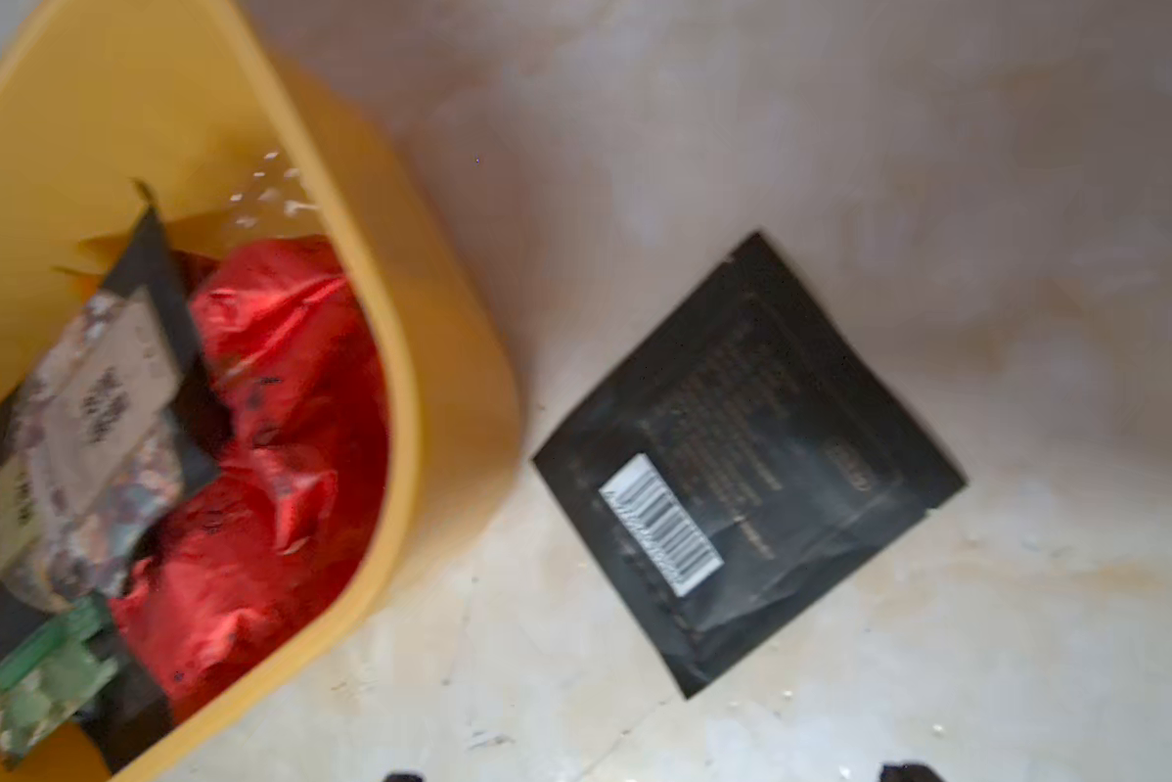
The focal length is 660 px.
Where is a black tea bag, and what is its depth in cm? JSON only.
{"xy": [751, 459], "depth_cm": 17.4}
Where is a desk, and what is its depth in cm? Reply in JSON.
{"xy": [1126, 177], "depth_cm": 14.7}
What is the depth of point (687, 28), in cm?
17.7
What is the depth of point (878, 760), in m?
0.17
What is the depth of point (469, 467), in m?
0.16
